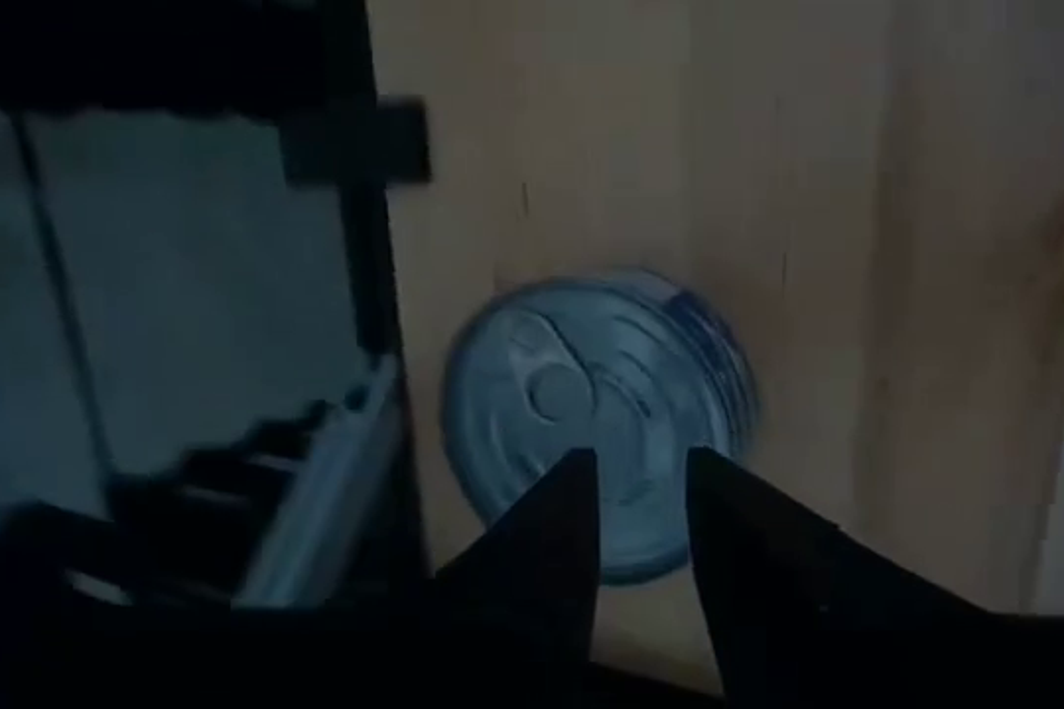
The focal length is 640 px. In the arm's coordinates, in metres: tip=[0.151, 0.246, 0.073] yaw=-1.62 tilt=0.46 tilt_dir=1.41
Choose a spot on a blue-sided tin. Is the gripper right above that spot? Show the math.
Blue-sided tin: pixel (598, 426)
Spot straight below the gripper: (721, 380)
Gap right in the picture ≈ -0.028 m
Gap up in the picture ≈ -0.014 m
Picture right, in the arm's axes = (cos(yaw), sin(yaw)) = (cos(-1.62), sin(-1.62)) = (-0.049, -0.999)
Picture up, in the arm's axes = (-sin(yaw), cos(yaw)) = (0.999, -0.049)
Move = gap right · picture right + gap up · picture up = -0.028 · (-0.049, -0.999) + (-0.014) · (0.999, -0.049) = (-0.013, 0.029) m
Goal = tip + move = (0.151, 0.246) + (-0.013, 0.029) = (0.138, 0.275) m
Length of the move = √((-0.013)² + 0.029²) = 0.032 m
Lined up (within 0.02 m)? 0.032 ≥ 0.02, so no
